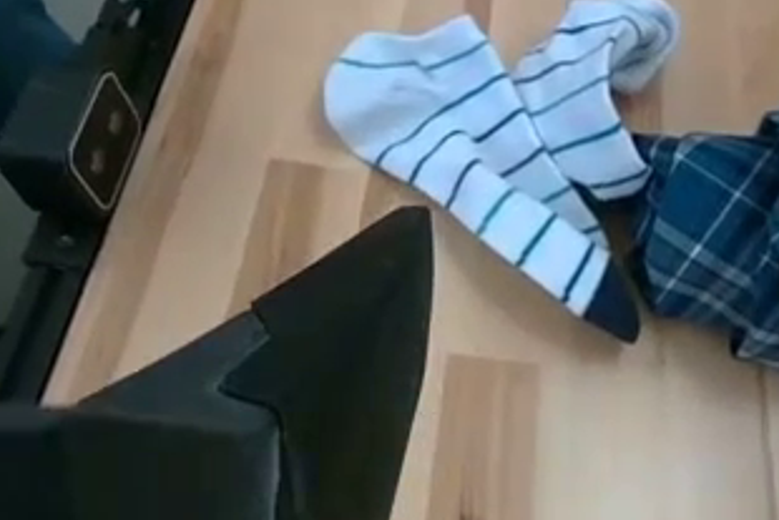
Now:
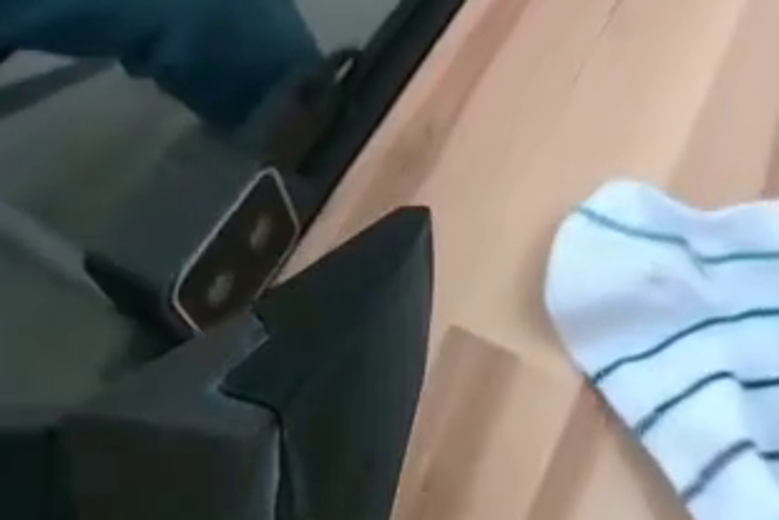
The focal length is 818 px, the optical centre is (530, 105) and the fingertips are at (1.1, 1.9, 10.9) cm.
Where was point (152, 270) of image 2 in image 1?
[46, 151]
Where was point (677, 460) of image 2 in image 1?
[436, 185]
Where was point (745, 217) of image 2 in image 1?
[449, 31]
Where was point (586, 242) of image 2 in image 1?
[347, 78]
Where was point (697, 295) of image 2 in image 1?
[429, 91]
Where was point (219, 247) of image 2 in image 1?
[90, 130]
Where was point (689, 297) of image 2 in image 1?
[424, 93]
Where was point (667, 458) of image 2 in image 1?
[429, 186]
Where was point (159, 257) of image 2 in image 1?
[49, 143]
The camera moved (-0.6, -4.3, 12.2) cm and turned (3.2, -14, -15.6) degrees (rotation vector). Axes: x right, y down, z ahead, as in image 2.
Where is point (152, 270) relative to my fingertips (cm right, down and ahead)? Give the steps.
In image 1: (46, 151)
Lens distortion: small
Without the rotation = (46, 151) rotated by (-3.2, 14, 15.6) degrees = (283, 96)
Shift in y = 96 - 270 = -174 px
Pixels from centre = 96 - 105 = -9 px
Depth = (focal length * move down - pixels from centre * move ahead) / shift = (818 * (-4.3) - (-9) * 12.2) / (-174) = (-3517.4 - (-109.8)) / (-174) = -3407.6 / (-174) = 19.6 cm
Right of the camera = (x - centre x) * depth / focal length = (152 - 530) * 19.6 / 818 = -9.1 cm
Down from the camera = (y - centre y) * depth / focal length = (270 - 105) * 19.6 / 818 = 4.0 cm
Offset = (right, down, depth) - fingertips = (-9.1, 4.0, 19.6) - (1.1, 1.9, 10.9) = (-10.2, 2.1, 8.7) cm
Would closing now pinch that exact spot? no
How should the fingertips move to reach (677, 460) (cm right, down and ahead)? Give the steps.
In image 1: (436, 185)
Lens distortion: small
Without the rotation = (436, 185) rotated by (-3.2, 14, 15.6) degrees = (610, 230)
Shift in y = 230 - 460 = -230 px
Pixels from centre = 230 - 105 = 125 px
Depth = (focal length * move down - pixels from centre * move ahead) / shift = (818 * (-4.3) - 125 * 12.2) / (-230) = (-3517.4 - 1525) / (-230) = -5042.4 / (-230) = 21.9 cm
Right of the camera = (x - centre x) * depth / focal length = (677 - 530) * 21.9 / 818 = 3.9 cm
Down from the camera = (y - centre y) * depth / focal length = (460 - 105) * 21.9 / 818 = 9.5 cm
Offset = (right, down, depth) - fingertips = (3.9, 9.5, 21.9) - (1.1, 1.9, 10.9) = (2.8, 7.6, 11.0) cm
Would closing now pinch that exact spot? no
